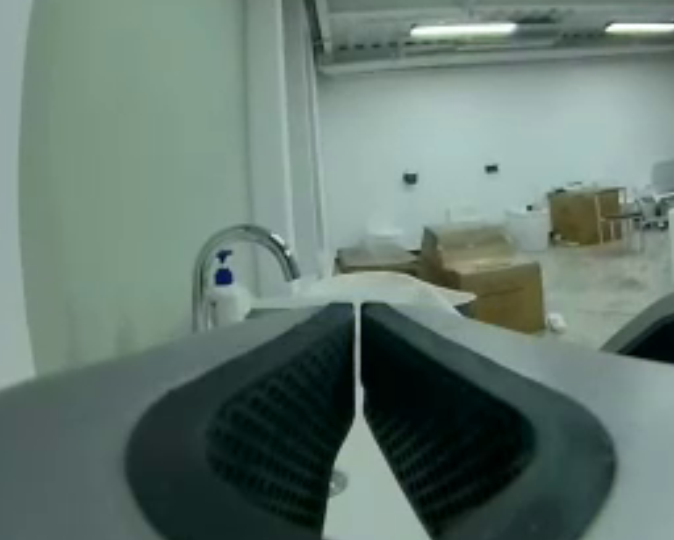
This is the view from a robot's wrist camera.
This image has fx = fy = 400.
Guess how far the surface at (251,140) is from the lens. Use centimeters. Spell it out.

one hundred ninety-three centimetres

which one is more distant the surface at (77,288) or the surface at (656,1)

the surface at (656,1)

What is the true 3D distance from the surface at (664,254) to the surface at (656,1) (centimeters)? Spell it out.

three hundred twelve centimetres

Which has the larger depth value, the surface at (48,298) or the surface at (664,254)?

the surface at (664,254)

From this vantage point, how far off is the surface at (240,77) (centimeters)? Spell it out.

one hundred seventy-seven centimetres

Range to the surface at (351,14) (centimeters)? Spell it out.

three hundred sixty-six centimetres

Distance between the surface at (351,14) and the surface at (77,288) please
Use centimeters. Spell it out.

four hundred seventeen centimetres

